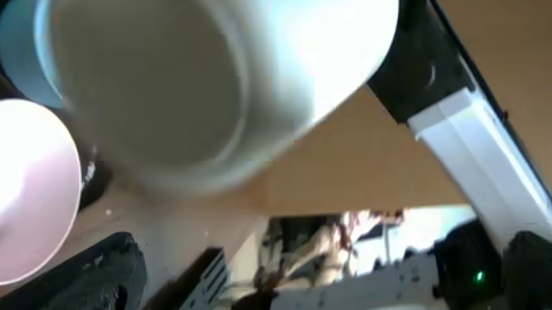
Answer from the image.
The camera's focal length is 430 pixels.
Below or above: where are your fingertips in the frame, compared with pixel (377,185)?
Below
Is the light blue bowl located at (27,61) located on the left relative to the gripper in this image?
Yep
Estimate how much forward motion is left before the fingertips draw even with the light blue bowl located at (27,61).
0.228m
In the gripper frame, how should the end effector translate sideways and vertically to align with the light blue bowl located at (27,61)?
0.219m to the left and 0.039m down
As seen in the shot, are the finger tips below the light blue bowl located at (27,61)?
Yep
